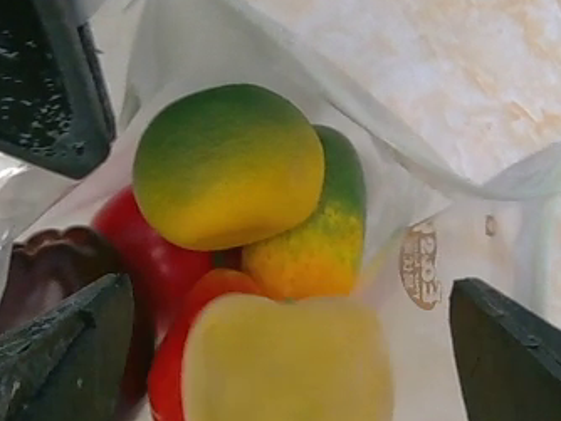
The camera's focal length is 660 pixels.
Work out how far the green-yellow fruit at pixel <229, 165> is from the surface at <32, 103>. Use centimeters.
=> roughly 11.2 cm
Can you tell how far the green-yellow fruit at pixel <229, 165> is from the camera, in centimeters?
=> roughly 23.6 cm
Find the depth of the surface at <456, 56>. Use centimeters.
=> roughly 42.4 cm
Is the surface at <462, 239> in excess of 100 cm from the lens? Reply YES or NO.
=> NO
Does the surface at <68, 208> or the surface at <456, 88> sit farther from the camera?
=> the surface at <456, 88>
